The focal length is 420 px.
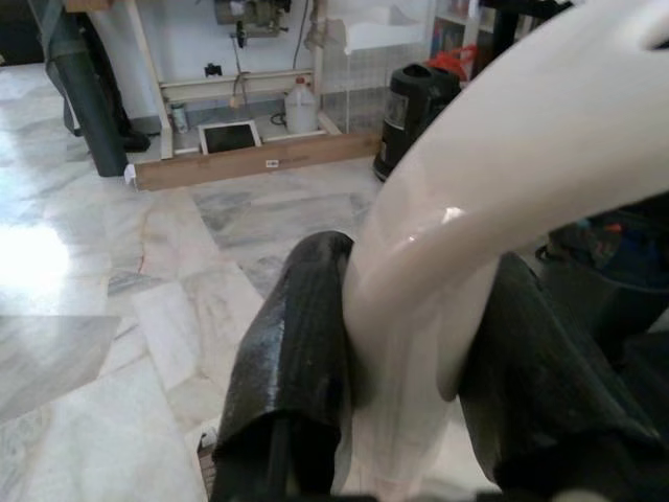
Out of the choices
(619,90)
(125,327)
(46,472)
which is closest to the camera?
(619,90)

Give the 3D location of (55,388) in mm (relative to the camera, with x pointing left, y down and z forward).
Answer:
(622, 322, 949)

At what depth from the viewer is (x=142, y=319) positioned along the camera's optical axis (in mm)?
1111

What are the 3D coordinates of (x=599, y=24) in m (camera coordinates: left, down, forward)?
(-0.045, -0.037, 0.072)

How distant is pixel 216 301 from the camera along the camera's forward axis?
3.814ft

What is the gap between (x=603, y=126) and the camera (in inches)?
2.67

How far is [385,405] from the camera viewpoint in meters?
0.076

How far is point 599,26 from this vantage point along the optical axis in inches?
2.85

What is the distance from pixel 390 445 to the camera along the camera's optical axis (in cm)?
8.8

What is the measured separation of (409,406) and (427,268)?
2.6 cm

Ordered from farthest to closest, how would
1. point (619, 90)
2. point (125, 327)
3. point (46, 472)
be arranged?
point (125, 327), point (46, 472), point (619, 90)

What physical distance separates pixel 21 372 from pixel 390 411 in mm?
1195

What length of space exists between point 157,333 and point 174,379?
0.523ft

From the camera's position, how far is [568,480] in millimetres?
86

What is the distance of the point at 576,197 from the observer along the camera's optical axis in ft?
0.239

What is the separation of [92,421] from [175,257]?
54.5cm

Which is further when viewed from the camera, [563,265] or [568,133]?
[563,265]

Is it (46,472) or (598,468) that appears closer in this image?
(598,468)

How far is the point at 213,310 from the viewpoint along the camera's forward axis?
113.7 cm

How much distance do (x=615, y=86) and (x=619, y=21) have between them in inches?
0.47

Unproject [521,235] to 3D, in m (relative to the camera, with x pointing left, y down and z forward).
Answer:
(-0.036, -0.002, 0.081)

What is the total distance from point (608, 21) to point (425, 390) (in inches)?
2.74

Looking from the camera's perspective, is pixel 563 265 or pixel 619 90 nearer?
pixel 619 90
